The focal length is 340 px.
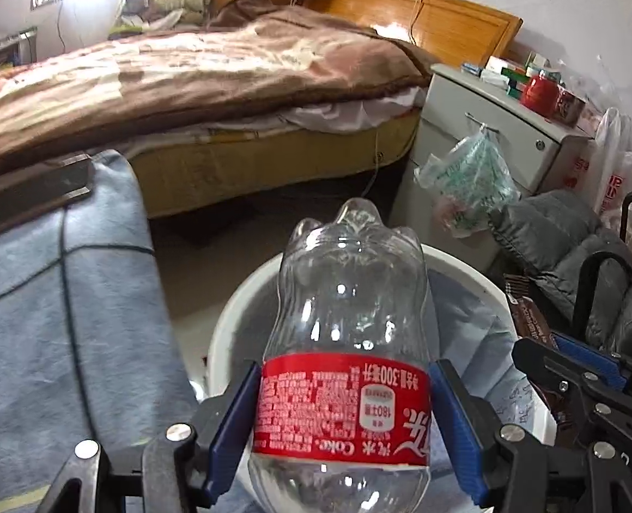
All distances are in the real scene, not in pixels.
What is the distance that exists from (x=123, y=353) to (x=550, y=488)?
8.33 inches

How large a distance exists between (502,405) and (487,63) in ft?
3.556

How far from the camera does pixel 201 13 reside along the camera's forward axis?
191.7 centimetres

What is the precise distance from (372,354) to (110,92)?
3.048 feet

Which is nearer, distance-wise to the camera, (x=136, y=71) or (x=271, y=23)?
(x=136, y=71)

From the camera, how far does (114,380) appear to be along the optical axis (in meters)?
0.160

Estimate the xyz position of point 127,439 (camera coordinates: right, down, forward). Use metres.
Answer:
(-0.103, 0.093, 0.138)

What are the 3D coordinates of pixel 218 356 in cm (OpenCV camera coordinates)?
(-5.8, 5.7, 18.4)

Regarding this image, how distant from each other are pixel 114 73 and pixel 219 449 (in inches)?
43.15

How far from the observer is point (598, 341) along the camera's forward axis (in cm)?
32.8

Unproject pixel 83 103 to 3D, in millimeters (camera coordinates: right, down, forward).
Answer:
(-579, -386, 619)

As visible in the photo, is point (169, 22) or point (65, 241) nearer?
point (65, 241)

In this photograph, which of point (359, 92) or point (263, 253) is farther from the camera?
point (263, 253)

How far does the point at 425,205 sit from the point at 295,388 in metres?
0.923

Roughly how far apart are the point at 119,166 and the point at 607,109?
111.2 centimetres

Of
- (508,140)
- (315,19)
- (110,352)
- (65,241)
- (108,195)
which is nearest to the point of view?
(110,352)

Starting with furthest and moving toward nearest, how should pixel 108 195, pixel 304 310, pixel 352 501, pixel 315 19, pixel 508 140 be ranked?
1. pixel 315 19
2. pixel 508 140
3. pixel 108 195
4. pixel 304 310
5. pixel 352 501

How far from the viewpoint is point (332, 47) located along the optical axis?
0.960 metres

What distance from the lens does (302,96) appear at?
2.367 feet

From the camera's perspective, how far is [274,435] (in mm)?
89

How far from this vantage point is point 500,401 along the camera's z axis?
0.233m

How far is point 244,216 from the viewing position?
1056 millimetres

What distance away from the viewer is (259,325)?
0.744 feet
